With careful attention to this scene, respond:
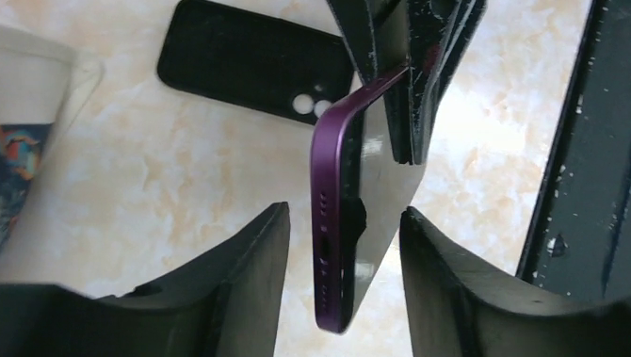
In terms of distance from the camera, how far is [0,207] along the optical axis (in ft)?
0.797

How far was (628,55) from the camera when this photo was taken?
344 millimetres

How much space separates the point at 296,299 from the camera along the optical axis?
0.321m

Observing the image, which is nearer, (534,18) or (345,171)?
(345,171)

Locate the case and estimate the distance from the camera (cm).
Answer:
(245, 57), 33.0 cm

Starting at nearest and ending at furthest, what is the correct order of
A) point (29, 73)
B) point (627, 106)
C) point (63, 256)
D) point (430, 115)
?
point (430, 115) → point (29, 73) → point (63, 256) → point (627, 106)

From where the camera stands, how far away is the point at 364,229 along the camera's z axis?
127mm

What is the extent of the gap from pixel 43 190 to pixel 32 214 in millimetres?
19

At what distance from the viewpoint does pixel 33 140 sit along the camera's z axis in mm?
274

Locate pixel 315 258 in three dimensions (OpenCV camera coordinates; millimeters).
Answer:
(0, 21, 110)

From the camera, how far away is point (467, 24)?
0.566ft

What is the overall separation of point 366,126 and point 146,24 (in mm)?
285

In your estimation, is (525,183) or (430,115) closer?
(430,115)

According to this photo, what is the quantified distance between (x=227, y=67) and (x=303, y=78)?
62 mm

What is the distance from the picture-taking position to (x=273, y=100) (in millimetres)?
329

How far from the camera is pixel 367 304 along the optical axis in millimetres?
323

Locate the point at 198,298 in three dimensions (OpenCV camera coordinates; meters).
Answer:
(-0.020, 0.020, 0.070)

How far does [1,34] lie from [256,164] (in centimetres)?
17.4
